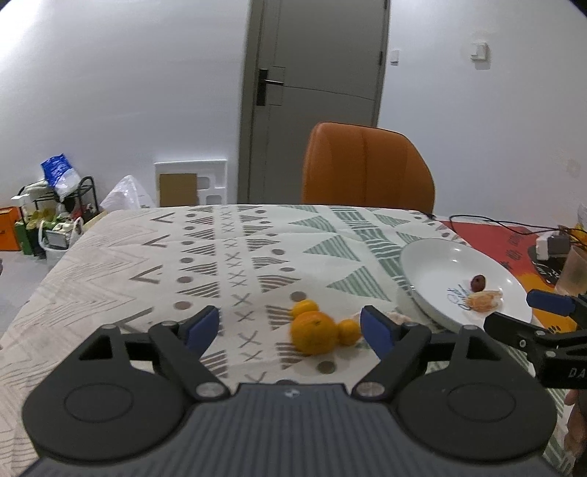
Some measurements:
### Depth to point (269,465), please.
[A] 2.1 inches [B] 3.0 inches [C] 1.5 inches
C

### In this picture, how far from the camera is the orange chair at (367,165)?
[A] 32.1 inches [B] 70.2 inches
A

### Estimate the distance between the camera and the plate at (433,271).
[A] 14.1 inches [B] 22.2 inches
A

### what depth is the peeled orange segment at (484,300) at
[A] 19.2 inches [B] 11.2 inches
B

